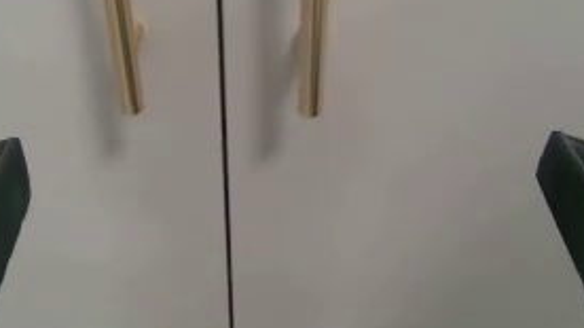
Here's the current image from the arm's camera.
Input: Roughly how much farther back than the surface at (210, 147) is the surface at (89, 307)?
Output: 7 cm
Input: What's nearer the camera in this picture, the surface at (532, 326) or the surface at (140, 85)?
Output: the surface at (140, 85)
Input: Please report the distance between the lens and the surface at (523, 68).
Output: 32 cm
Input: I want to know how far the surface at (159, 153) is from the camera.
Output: 34 cm
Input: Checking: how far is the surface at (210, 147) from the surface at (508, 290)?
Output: 21 cm
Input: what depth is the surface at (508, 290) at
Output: 42 cm
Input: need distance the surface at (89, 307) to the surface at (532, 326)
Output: 28 cm
